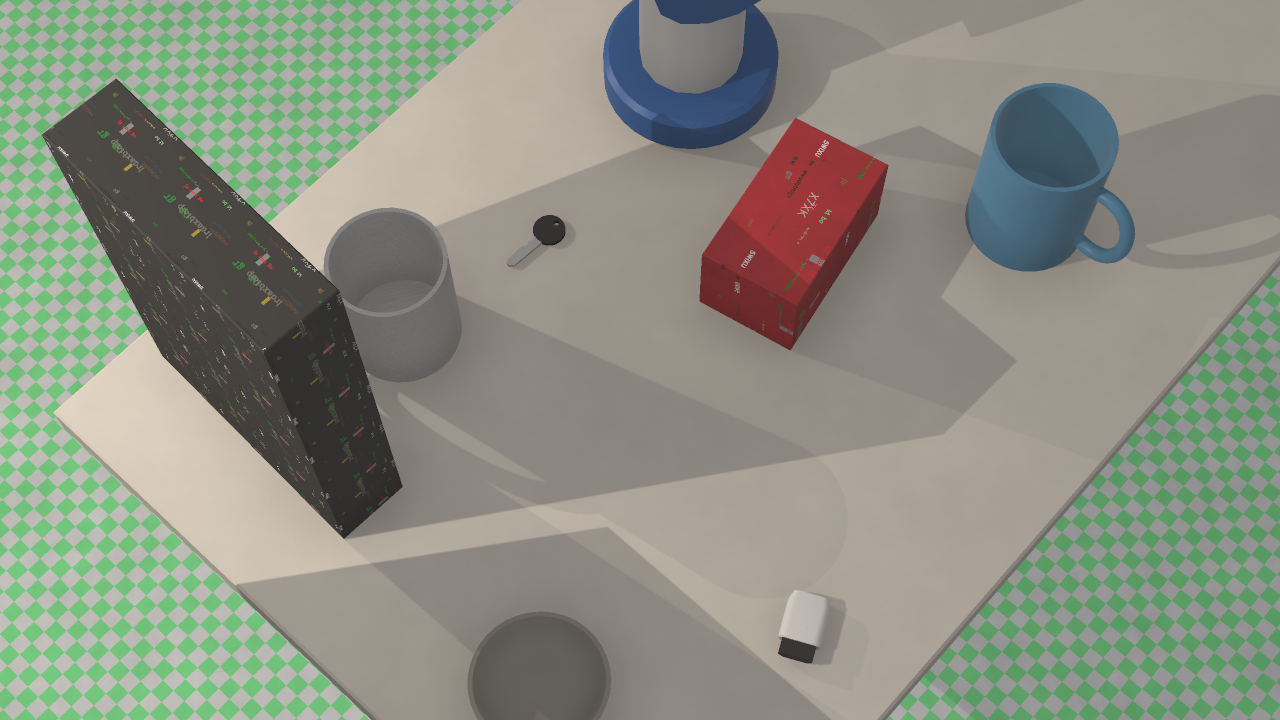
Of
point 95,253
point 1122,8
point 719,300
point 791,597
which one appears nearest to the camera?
point 791,597

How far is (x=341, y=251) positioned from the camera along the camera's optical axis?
3.958ft

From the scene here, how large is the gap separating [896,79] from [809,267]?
0.216m

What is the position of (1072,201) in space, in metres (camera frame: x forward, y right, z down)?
(1.204, 0.278, -0.102)

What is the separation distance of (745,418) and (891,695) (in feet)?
0.675

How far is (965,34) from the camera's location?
4.502 feet

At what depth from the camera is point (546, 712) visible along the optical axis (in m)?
1.154

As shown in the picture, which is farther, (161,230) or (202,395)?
(202,395)

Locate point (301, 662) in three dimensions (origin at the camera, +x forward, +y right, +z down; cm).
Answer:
(193.5, -34.9, 31.2)

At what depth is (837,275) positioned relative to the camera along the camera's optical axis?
128.2 centimetres

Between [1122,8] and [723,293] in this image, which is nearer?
[723,293]

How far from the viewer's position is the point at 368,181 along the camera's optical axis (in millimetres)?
1321

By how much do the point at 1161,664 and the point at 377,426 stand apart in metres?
1.098

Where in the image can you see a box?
(792, 233)

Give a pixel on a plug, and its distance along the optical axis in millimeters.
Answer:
[803,626], 1170 millimeters

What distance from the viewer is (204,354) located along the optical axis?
111.3cm

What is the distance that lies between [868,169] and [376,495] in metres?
0.387

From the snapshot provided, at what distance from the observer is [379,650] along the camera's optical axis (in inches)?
46.27

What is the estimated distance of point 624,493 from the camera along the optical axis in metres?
1.220
